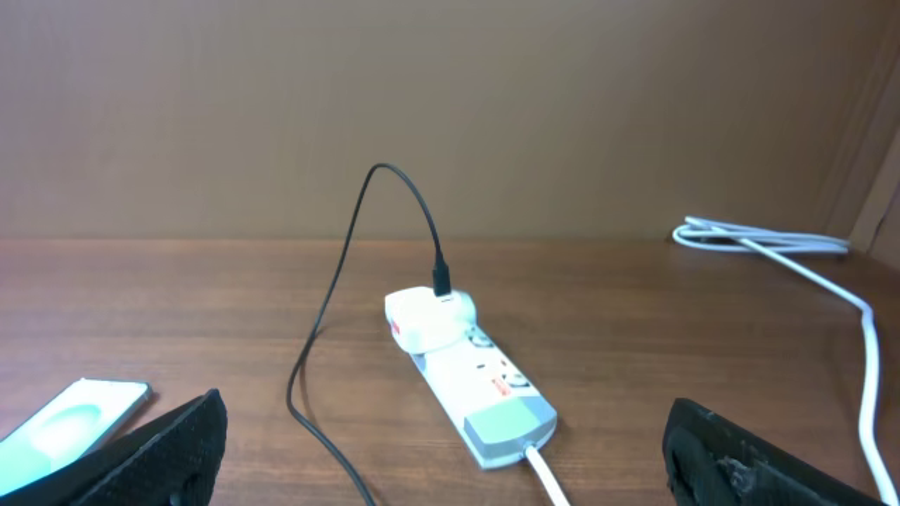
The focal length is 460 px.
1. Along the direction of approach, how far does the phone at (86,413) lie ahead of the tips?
0.184 m
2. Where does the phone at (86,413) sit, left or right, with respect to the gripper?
left
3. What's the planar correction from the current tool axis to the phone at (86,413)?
0.271 m to the left / 0.180 m down
